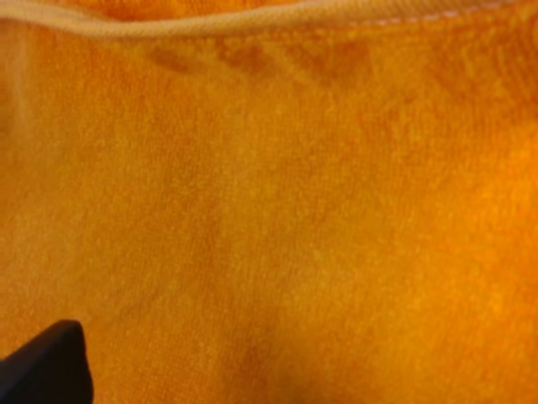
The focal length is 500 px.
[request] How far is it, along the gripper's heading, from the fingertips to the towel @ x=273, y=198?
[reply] 0.030 meters
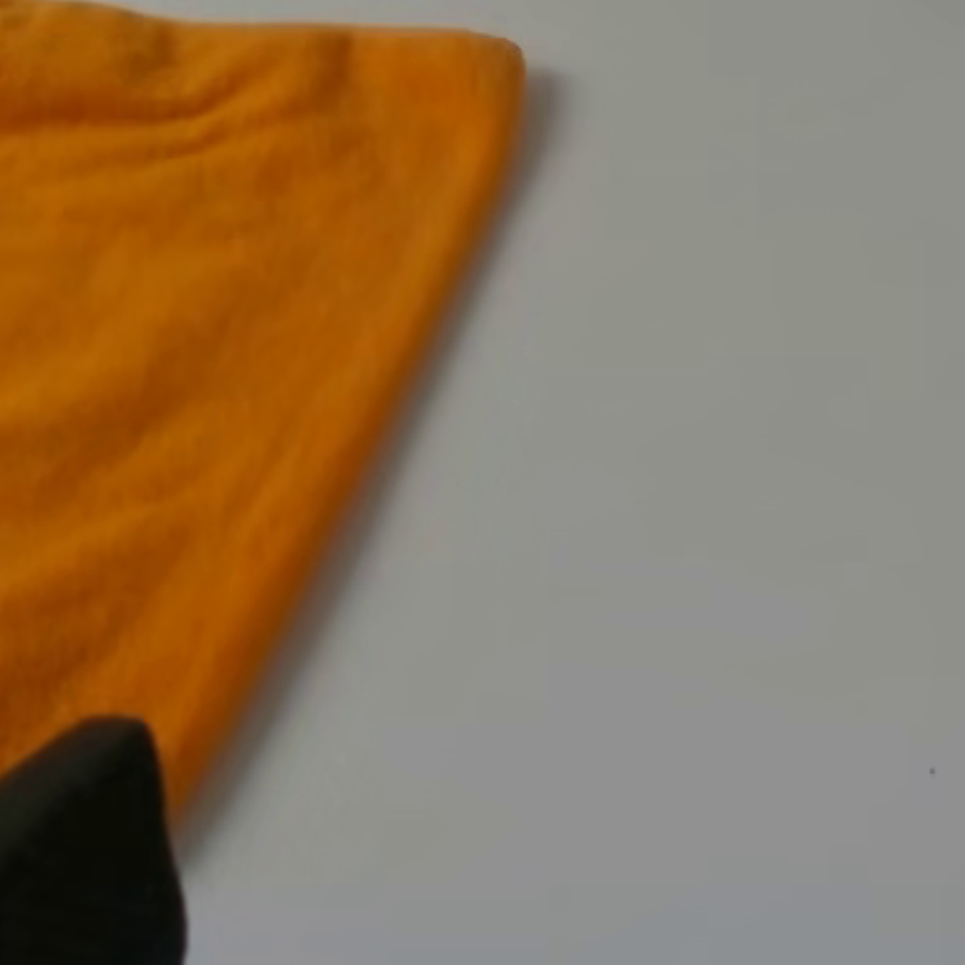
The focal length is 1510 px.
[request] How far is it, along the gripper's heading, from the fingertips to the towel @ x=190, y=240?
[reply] 0.401 meters
